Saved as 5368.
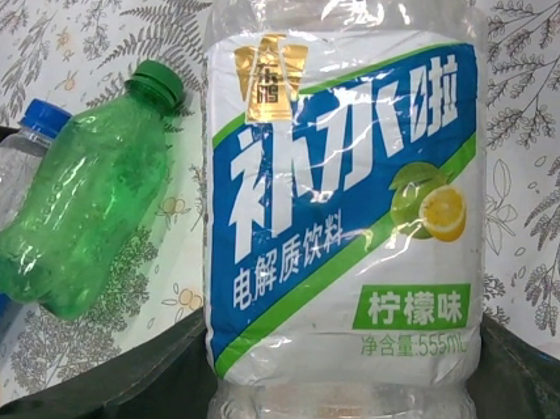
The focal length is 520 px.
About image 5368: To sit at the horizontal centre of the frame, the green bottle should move right.
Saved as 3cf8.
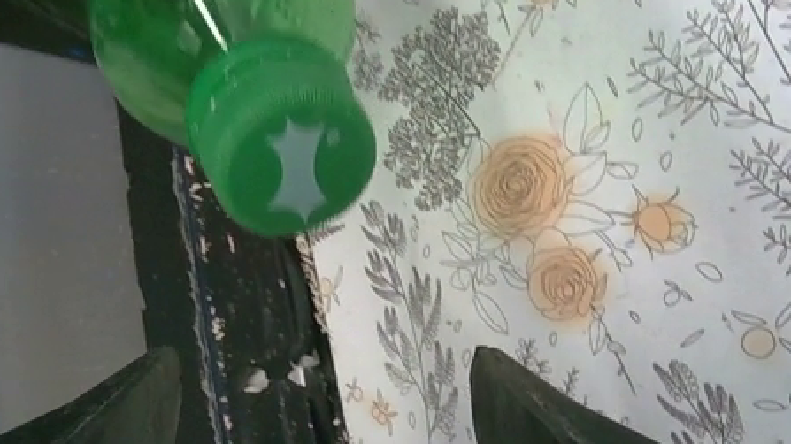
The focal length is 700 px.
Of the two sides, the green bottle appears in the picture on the left.
